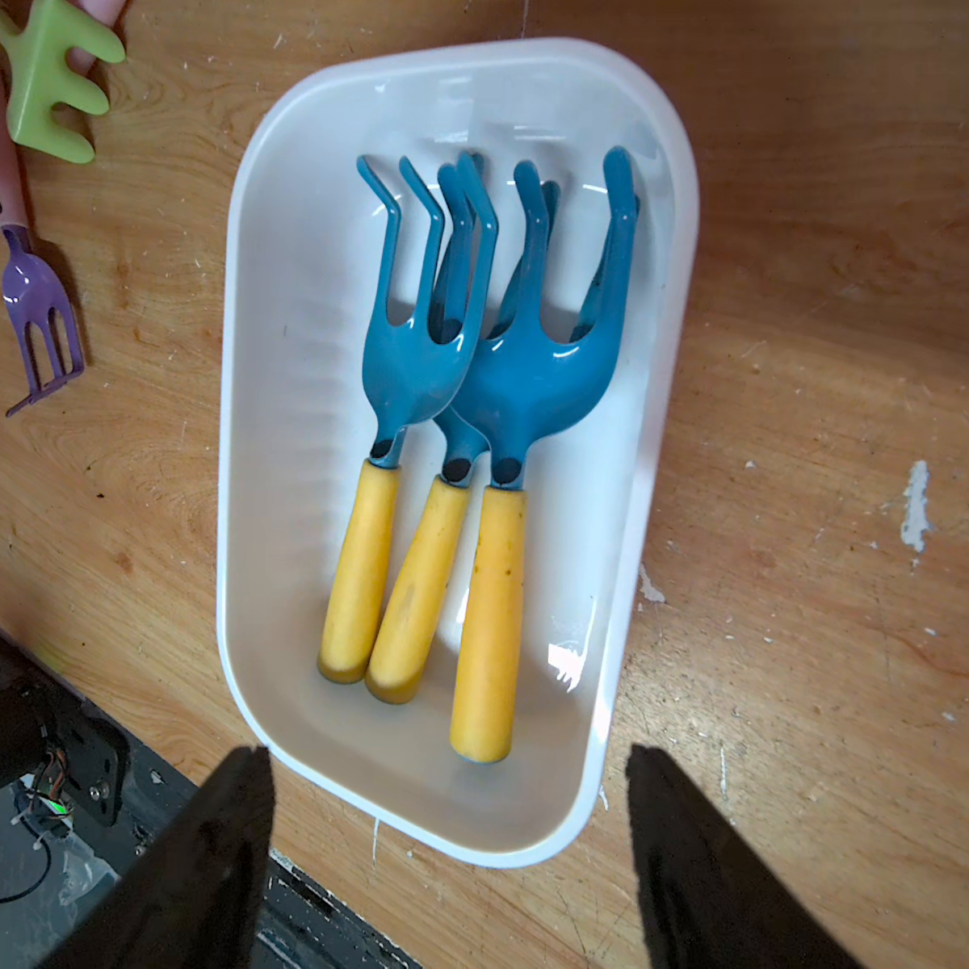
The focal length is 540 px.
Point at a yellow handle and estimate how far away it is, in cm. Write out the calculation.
Pixel: (494, 610)
Opposite edges: (478, 762), (506, 490)
Apparent span = √((506 - 478)² + (762 - 490)²) = 273 px
Real span ≈ 10.0 cm
Depth = focal length × real span / apparent span = 540 × 10.0 / 273 = 19.8 cm
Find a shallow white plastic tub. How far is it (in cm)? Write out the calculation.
Pixel: (543, 102)
Opposite edges: (363, 808), (494, 43)
Apparent span = √((494 - 363)² + (808 - 43)²) = 776 px
Real span ≈ 24.6 cm
Depth = focal length × real span / apparent span = 540 × 24.6 / 776 = 17.1 cm
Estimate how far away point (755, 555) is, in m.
0.201
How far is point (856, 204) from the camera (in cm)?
17.6
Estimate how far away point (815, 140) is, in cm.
17.8
